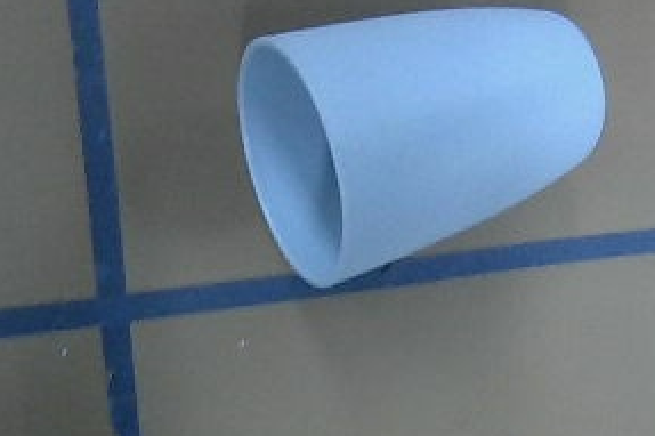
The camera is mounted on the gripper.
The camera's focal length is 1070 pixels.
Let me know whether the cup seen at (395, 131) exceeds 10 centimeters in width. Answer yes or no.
No

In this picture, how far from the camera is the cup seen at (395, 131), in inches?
The cup seen at (395, 131) sits about 12.1 inches away.

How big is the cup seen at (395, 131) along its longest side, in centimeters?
11.8 centimeters end to end.

